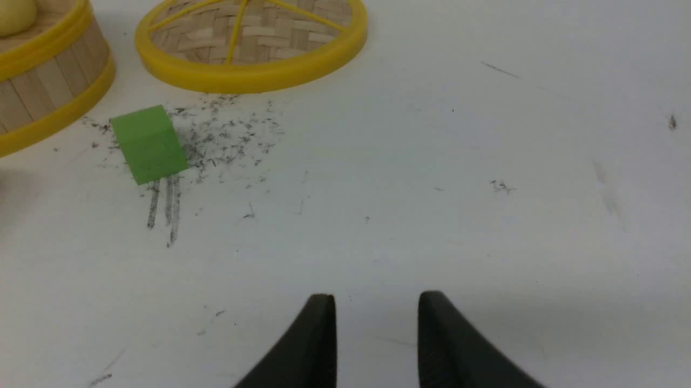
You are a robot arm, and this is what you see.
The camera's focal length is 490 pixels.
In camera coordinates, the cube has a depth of 278 millimeters.
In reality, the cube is 31 millimeters wide.
